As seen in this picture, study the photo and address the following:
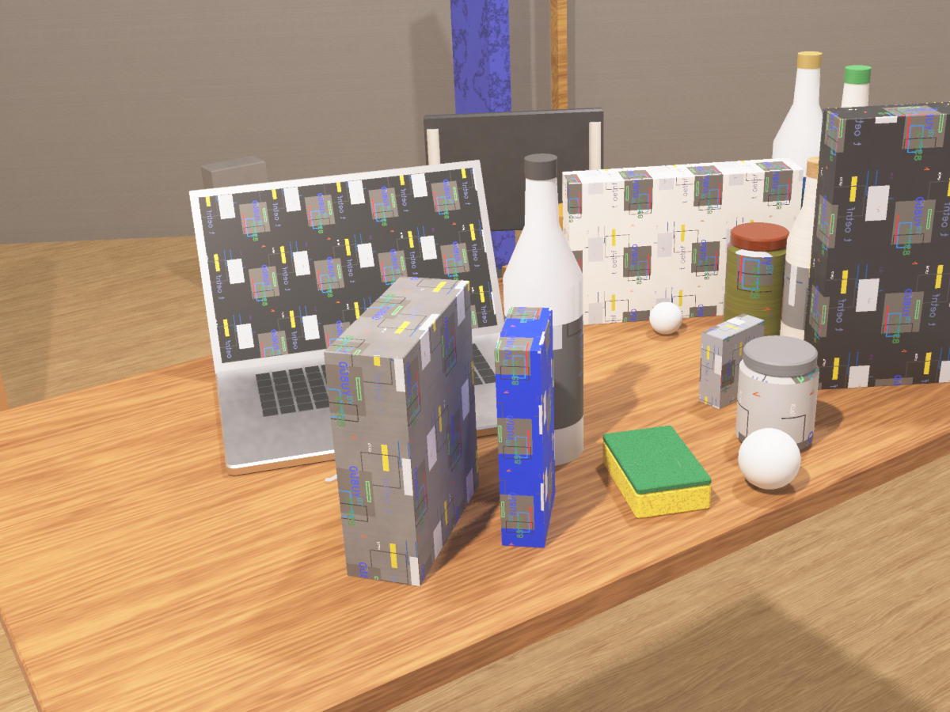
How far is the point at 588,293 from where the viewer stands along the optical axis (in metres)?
1.430

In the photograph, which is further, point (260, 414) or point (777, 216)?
point (777, 216)

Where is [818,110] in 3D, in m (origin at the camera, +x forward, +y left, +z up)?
(1.471, -0.443, 0.317)

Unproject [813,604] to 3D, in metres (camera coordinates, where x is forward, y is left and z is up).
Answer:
(2.296, -0.682, -0.502)

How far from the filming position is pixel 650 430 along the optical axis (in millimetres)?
1118

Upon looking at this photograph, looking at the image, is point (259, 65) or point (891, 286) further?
point (259, 65)

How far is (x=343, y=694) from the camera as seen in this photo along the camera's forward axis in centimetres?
83.7

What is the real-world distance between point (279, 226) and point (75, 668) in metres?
0.629

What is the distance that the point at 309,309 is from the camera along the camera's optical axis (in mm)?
1361

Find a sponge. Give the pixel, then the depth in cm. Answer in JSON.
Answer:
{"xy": [656, 471], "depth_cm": 104.6}

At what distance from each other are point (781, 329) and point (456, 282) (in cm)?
49.7

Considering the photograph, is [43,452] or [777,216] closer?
[43,452]

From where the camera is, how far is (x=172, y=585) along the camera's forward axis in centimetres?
97.1

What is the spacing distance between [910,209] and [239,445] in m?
0.730

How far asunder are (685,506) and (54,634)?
550 millimetres

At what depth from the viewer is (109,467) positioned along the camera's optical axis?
1.161 m

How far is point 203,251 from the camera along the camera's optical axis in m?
1.340

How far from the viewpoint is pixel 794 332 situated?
131.3 centimetres
